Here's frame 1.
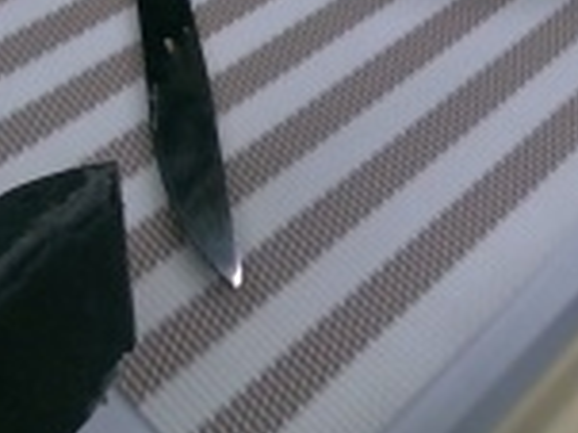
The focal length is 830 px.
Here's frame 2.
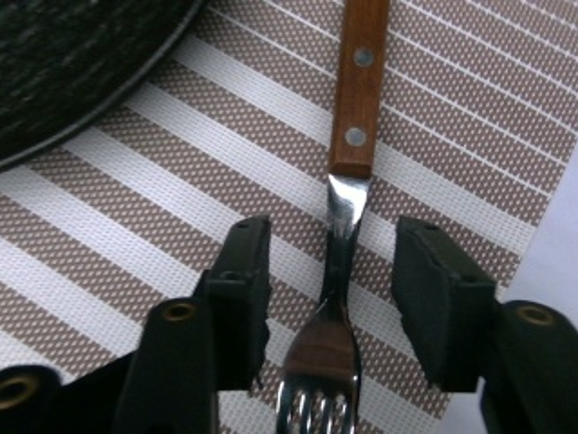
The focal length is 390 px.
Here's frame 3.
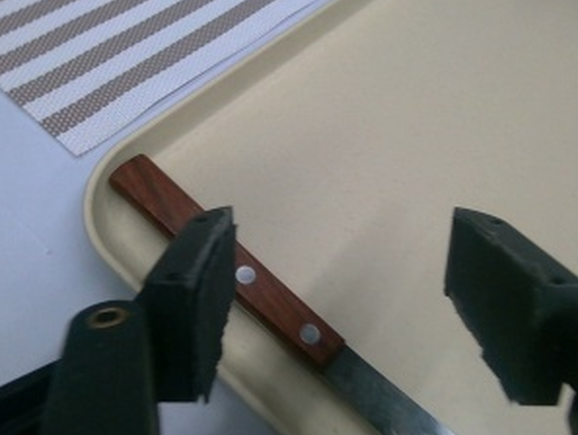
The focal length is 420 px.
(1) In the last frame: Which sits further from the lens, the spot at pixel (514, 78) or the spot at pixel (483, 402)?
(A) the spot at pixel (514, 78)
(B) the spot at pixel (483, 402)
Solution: (A) the spot at pixel (514, 78)
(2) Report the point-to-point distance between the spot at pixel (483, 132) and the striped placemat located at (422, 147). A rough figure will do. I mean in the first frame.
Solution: 17 mm.
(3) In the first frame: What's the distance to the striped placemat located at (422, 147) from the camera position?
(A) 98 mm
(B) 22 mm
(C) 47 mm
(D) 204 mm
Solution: (D) 204 mm
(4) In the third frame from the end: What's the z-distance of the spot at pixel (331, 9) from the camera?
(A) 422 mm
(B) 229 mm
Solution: (B) 229 mm
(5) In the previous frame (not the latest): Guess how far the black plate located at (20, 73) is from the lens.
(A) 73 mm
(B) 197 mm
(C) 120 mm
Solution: (C) 120 mm
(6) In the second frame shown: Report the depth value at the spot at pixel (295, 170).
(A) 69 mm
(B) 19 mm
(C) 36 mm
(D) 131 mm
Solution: (D) 131 mm
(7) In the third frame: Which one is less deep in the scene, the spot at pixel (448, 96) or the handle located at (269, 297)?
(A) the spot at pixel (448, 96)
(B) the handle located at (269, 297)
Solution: (B) the handle located at (269, 297)
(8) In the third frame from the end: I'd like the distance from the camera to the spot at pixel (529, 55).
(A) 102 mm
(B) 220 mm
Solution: (B) 220 mm
